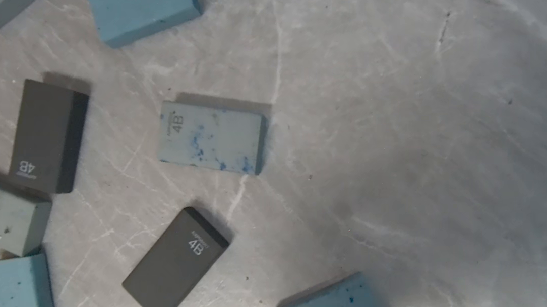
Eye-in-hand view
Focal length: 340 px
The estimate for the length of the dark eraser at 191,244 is 47 millimeters.
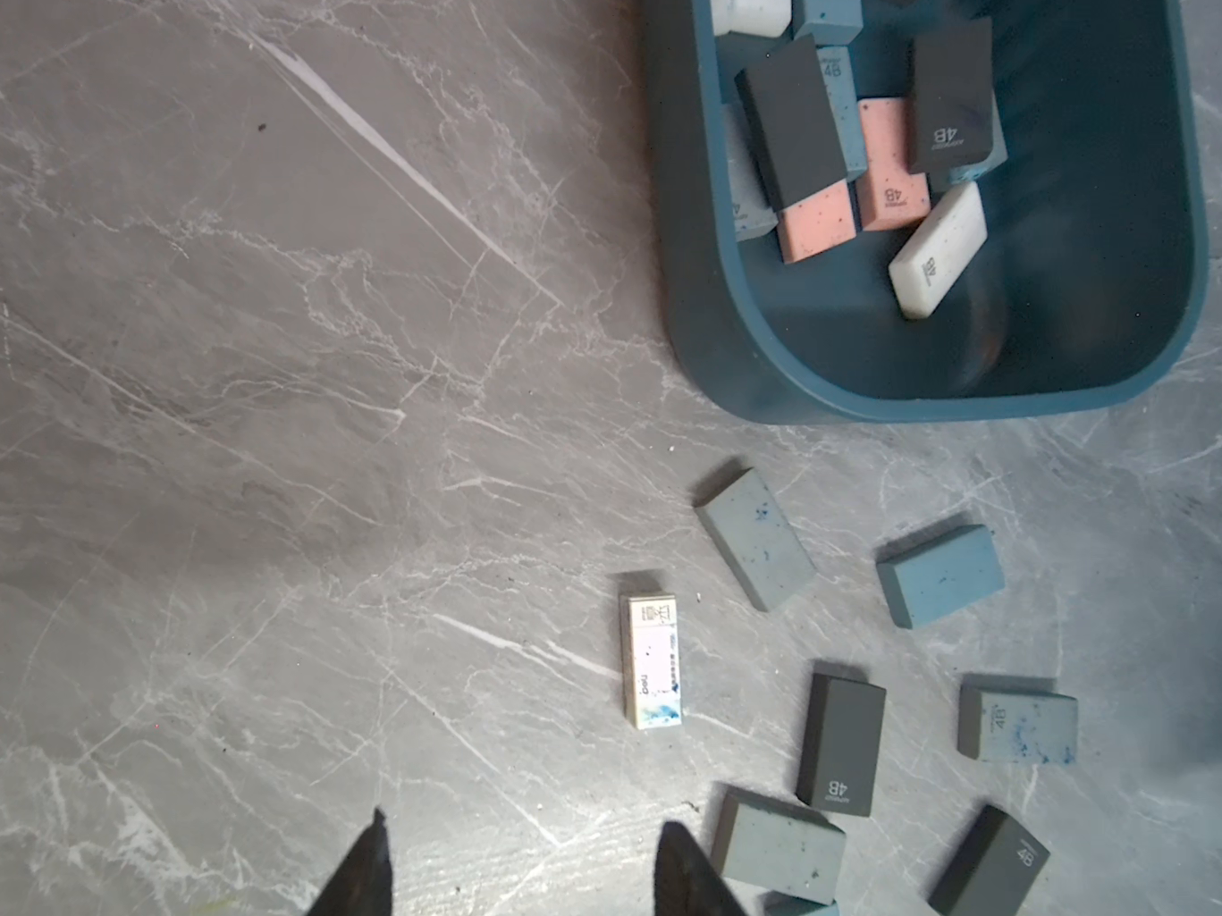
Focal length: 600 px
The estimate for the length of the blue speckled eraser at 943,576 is 48 millimeters.
